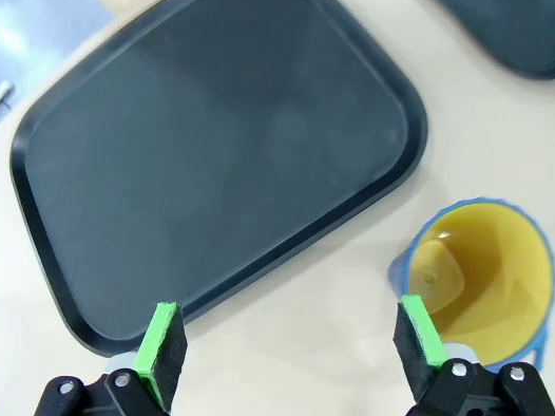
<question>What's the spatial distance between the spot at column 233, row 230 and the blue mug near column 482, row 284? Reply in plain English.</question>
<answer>roughly 18.3 cm</answer>
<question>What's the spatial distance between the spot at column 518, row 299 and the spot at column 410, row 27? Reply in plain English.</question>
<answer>roughly 23.9 cm</answer>
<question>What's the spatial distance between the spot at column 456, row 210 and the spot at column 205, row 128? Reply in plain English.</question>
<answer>roughly 21.0 cm</answer>
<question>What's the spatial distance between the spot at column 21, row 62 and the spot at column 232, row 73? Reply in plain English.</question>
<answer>roughly 182.9 cm</answer>
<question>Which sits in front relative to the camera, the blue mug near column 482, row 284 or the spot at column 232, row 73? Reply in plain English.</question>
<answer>That would be the blue mug near column 482, row 284.</answer>
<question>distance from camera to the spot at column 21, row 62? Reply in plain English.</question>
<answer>Depth: 150.6 cm.</answer>
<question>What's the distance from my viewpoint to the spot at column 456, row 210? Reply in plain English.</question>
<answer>16.1 cm.</answer>
